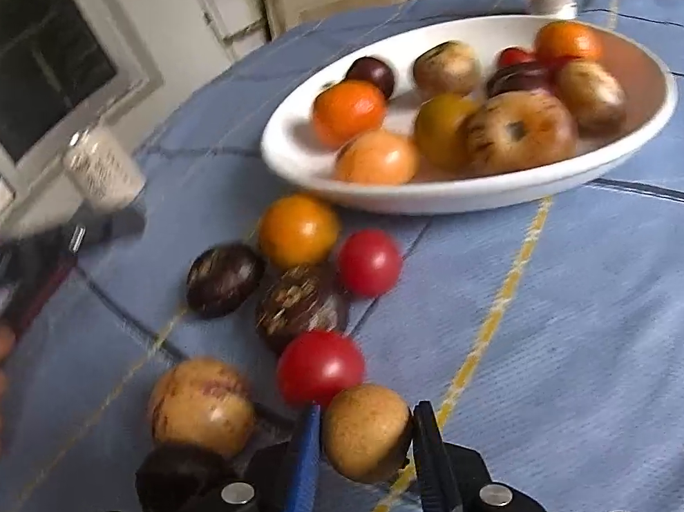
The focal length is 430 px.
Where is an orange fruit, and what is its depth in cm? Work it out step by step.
Position in the image: (296, 230)
Endpoints: (277, 266), (318, 199)
Span in pixels = √((318 − 277)² + (266 − 199)²) = 79 px
True span ≈ 3.6 cm
Distance = focal length × true span / span in pixels = 430 × 3.6 / 79 = 19.6 cm
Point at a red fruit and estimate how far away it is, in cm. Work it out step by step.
Position in the image: (320, 368)
Endpoints: (277, 370), (364, 364)
Span in pixels = √((364 − 277)² + (370 − 364)²) = 87 px
True span ≈ 3.1 cm
Distance = focal length × true span / span in pixels = 430 × 3.1 / 87 = 15.3 cm
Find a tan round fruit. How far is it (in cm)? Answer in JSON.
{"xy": [365, 444], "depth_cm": 11.1}
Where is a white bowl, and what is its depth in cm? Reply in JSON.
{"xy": [629, 140], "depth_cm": 14.2}
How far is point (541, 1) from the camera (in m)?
0.339
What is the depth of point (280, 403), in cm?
16.7
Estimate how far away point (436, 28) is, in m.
0.307
